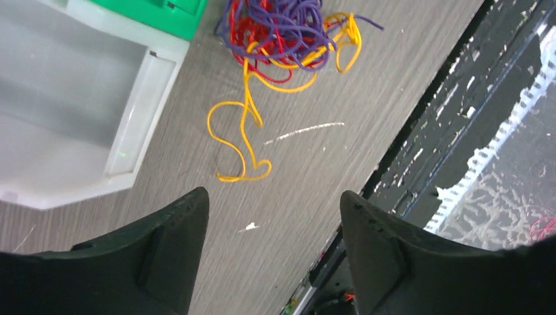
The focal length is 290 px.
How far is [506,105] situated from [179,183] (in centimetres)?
35.3

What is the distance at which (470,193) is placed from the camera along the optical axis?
0.358 m

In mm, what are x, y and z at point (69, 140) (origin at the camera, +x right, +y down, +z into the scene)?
(-163, -13, 221)

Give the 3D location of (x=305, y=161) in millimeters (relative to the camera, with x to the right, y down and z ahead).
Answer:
(28, 4, 286)

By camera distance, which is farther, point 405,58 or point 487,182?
point 487,182

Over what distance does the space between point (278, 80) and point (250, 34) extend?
6.9cm

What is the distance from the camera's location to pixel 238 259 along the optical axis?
0.325 meters

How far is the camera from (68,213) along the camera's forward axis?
254 millimetres

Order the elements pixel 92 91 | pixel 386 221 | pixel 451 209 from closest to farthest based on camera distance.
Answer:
pixel 386 221, pixel 92 91, pixel 451 209

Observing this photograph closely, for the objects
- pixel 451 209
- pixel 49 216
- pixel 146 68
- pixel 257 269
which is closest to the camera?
pixel 146 68

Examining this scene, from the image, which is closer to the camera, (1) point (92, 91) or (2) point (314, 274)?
(1) point (92, 91)

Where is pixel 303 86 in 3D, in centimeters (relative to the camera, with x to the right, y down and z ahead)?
(2.2, -6.2, 25.0)

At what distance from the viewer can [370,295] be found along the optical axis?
0.102 metres

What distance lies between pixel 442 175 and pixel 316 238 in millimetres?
166

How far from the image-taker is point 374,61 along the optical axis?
256 millimetres

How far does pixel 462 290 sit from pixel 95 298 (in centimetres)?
7.4

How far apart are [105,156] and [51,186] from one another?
6.0cm

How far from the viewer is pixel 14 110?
20.8 centimetres

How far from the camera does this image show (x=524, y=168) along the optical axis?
0.360m

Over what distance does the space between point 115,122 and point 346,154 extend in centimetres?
21.3

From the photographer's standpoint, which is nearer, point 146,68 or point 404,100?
point 146,68

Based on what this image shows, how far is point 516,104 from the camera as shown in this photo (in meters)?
0.310

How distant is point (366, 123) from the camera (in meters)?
0.282
